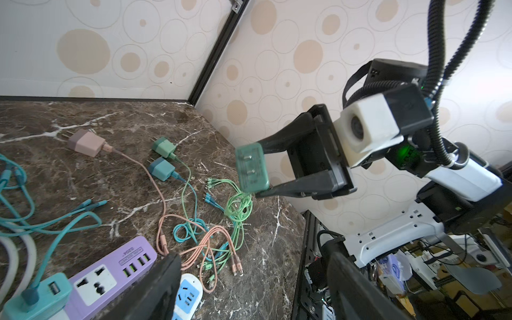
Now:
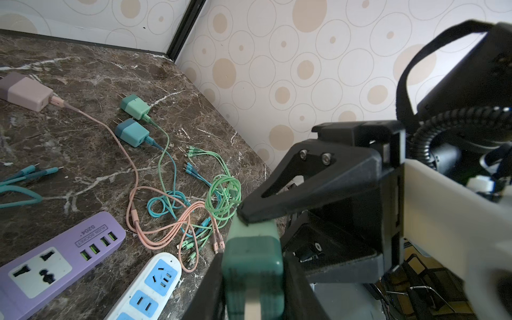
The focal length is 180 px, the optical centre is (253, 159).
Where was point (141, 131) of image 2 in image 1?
[168, 167]
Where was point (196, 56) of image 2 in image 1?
[212, 100]
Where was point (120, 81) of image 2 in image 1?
[152, 127]
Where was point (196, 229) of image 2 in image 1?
[215, 253]
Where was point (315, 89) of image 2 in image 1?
hidden
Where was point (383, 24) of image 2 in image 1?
hidden
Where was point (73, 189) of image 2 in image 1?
[116, 218]
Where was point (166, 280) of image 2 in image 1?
[189, 299]
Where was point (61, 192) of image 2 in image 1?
[108, 220]
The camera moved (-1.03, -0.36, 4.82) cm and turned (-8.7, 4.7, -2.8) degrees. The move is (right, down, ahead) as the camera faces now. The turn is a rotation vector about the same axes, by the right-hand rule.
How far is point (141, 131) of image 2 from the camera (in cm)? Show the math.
In image 1: (168, 167)
Lens distortion: small
Corrected for the turn = (168, 167) rotated by (8.7, -4.7, 2.8) degrees = (149, 135)
Disparity in x = 149 - 141 = 8 px, too small to triangulate
Estimated depth ~ 37.4 cm
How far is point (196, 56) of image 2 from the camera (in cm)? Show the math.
In image 1: (212, 100)
Lens distortion: small, but non-square pixels can throw off triangulation
Estimated depth ~ 72.9 cm
